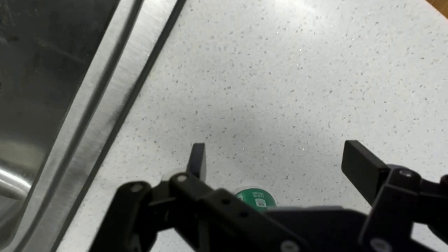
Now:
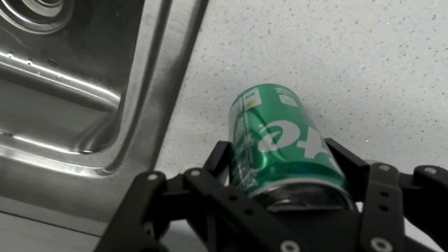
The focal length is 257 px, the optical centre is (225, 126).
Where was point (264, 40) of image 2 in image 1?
[155, 178]
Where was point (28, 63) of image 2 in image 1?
out of view
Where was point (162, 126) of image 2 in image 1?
[59, 236]
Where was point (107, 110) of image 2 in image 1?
[16, 197]
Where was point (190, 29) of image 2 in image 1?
[92, 164]
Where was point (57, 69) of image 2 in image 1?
out of view
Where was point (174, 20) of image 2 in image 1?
[78, 157]
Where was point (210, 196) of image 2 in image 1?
on the gripper
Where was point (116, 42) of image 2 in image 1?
[42, 137]
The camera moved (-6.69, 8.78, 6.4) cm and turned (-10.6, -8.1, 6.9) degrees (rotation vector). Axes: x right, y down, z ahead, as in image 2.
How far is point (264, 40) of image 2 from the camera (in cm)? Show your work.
Match in image 1: (155, 178)
Lens distortion: small
Corrected for the turn = (155, 178) rotated by (10.6, 8.1, -6.9) degrees = (197, 135)
Disparity in y = 135 - 40 = 95 px
Pixels from centre = 135 - 126 = 9 px
Depth = (focal length * move down - pixels from centre * move ahead) / disparity = (257 * 8.78 - 9 * 6.4) / 95 = (2256.46 - 57.6) / 95 = 2198.86 / 95 = 23.1 cm
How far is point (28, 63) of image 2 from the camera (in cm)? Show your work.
Match in image 1: out of view, so can't triangulate
Depth by eye ~ 37.0 cm
